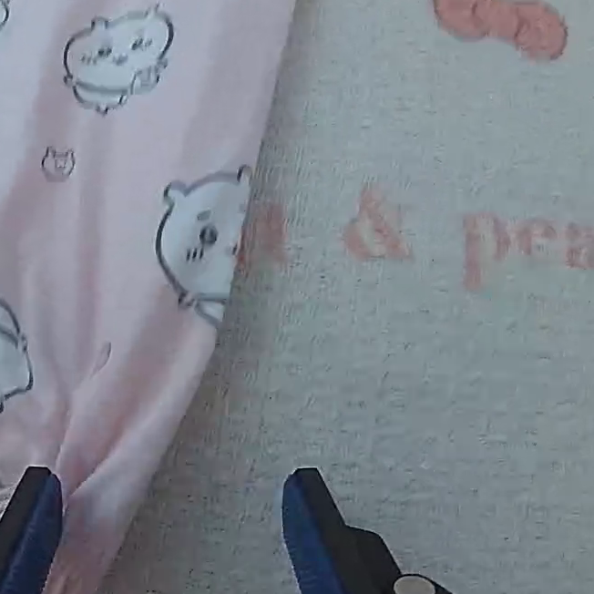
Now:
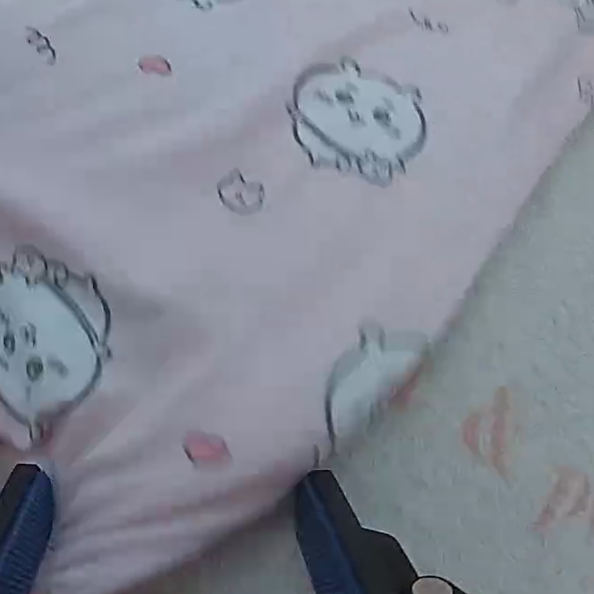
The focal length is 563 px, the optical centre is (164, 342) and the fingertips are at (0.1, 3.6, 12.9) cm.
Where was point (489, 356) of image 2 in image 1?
[337, 171]
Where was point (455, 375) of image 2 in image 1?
[313, 205]
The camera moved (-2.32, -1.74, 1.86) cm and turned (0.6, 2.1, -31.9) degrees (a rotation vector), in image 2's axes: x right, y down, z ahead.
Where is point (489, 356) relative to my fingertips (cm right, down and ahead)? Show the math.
In image 1: (337, 171)
Lens distortion: too large to triangulate
Depth: about 12.2 cm
Right of the camera: about 8.0 cm
Down from the camera: about 0.3 cm
From the fingertips = (right, down, depth) - fingertips = (8.0, 0.3, 12.2) - (0.1, 3.6, 12.9) = (7.9, -3.3, -0.7) cm
Between the fingers? no
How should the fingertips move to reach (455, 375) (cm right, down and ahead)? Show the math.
In image 1: (313, 205)
Lens distortion: too large to triangulate
Depth: about 12.2 cm
Right of the camera: about 7.0 cm
Down from the camera: about 0.8 cm
From the fingertips = (right, down, depth) - fingertips = (7.0, 0.8, 12.2) - (0.1, 3.6, 12.9) = (6.9, -2.8, -0.7) cm
Between the fingers? no
